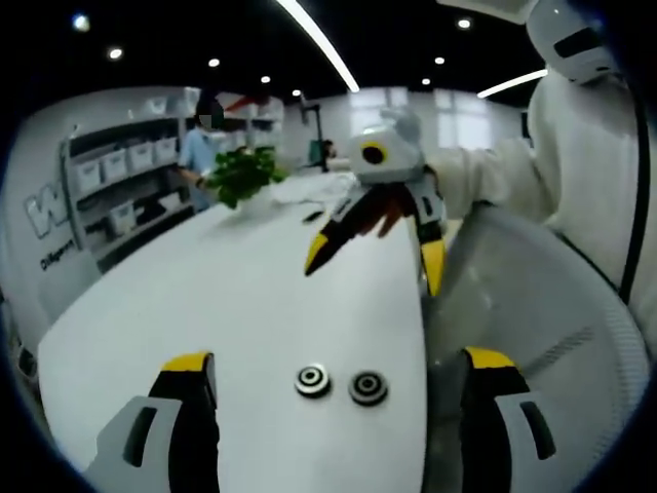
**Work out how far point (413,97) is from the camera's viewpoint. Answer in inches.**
It's 149.8 in away.

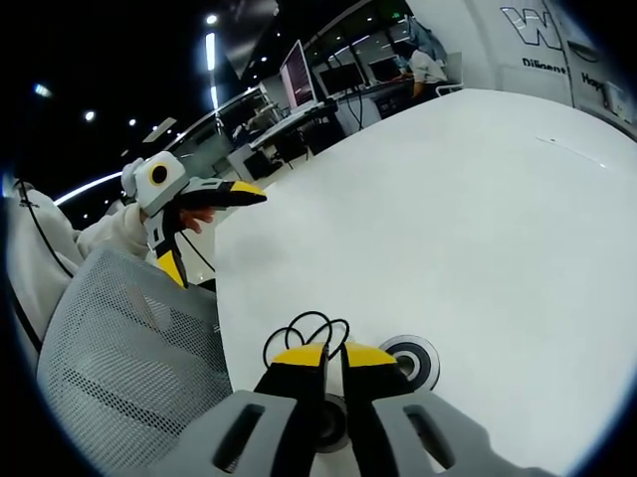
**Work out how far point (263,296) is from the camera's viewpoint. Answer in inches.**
It's 8.7 in away.

